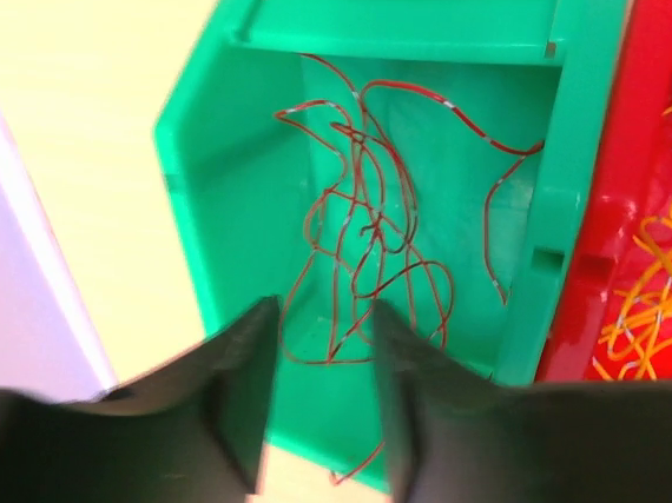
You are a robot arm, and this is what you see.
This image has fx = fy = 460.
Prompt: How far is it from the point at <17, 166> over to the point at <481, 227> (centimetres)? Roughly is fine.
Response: 32cm

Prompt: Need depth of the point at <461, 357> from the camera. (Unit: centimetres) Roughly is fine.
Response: 23cm

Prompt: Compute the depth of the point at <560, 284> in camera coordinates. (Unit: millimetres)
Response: 104mm

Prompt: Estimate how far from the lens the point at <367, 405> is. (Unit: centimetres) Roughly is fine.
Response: 22cm

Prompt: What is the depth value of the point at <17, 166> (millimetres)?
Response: 325mm

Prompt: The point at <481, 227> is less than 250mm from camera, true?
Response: Yes

